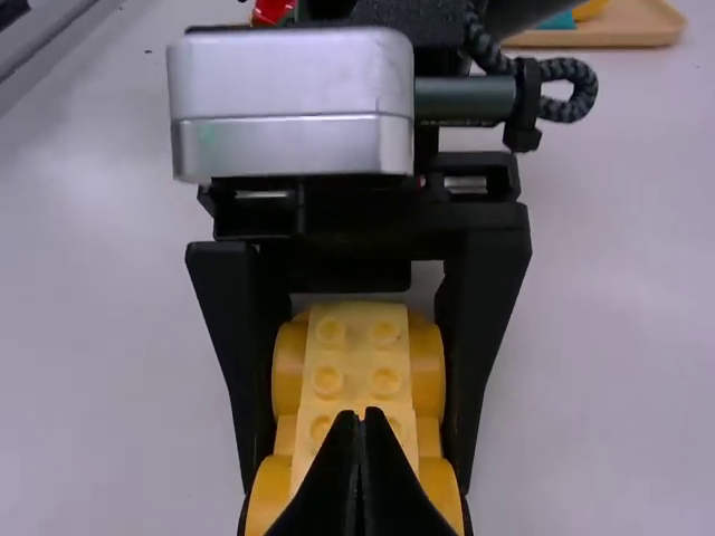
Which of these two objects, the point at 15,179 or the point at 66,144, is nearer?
the point at 15,179

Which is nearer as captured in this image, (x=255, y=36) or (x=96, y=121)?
(x=255, y=36)

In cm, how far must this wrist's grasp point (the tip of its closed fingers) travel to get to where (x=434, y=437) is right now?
4.2

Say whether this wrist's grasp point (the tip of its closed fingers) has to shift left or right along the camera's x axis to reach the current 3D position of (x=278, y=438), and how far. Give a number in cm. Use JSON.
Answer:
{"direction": "left", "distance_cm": 2.4}

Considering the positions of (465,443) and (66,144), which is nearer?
(465,443)

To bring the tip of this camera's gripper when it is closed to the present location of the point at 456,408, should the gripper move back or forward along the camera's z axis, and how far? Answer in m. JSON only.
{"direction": "forward", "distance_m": 0.034}

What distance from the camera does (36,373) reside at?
17.3 cm

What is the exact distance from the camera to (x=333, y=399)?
12.3 cm

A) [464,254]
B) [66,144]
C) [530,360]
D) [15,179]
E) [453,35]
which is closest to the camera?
[453,35]

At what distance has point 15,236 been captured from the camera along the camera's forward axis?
8.90 inches

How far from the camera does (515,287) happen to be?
0.401 ft

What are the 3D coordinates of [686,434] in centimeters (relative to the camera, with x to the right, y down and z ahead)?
(11.5, 5.7, 15.3)

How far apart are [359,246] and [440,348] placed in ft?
0.132

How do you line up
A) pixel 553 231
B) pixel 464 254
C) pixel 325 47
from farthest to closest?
pixel 553 231, pixel 464 254, pixel 325 47

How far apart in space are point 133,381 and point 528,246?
0.500 ft

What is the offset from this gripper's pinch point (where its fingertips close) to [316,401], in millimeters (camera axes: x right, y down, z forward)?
(-12, 1, 28)

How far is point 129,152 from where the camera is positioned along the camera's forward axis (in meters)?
0.275

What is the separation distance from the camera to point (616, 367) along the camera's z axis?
170 mm

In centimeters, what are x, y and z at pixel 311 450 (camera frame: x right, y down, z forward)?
(-1.3, 4.7, 11.5)

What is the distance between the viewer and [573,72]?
107mm

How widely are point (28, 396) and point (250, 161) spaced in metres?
0.157

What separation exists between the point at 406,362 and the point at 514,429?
0.057 metres

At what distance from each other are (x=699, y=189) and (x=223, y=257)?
0.850 feet

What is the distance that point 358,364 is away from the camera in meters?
0.128

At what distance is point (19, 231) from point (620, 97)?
15.23 inches

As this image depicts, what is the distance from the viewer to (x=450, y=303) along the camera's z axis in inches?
5.37

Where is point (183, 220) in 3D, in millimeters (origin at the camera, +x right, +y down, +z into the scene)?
(-93, -28, 231)
